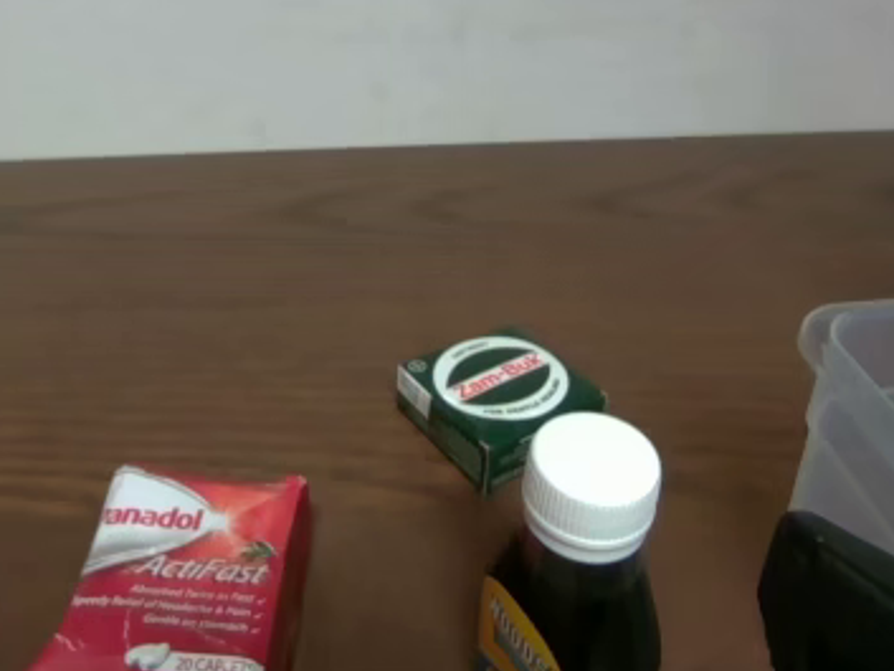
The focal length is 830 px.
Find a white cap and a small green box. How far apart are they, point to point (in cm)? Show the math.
White cap: pixel (591, 482), depth ~ 18.1 cm
Small green box: pixel (490, 386), depth ~ 34.3 cm
Offset in the image plane ~ 0.5 cm
Depth offset = 34.3 - 18.1 = 16.2 cm
Straight-line distance = sqrt(offset in the image plane**2 + depth offset**2) = sqrt(0.5**2 + 16.2**2) = 16.2 cm
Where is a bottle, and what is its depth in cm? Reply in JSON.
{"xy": [568, 639], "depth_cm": 19.8}
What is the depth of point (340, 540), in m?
0.31
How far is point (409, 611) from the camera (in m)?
0.28
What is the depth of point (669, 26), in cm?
57.4
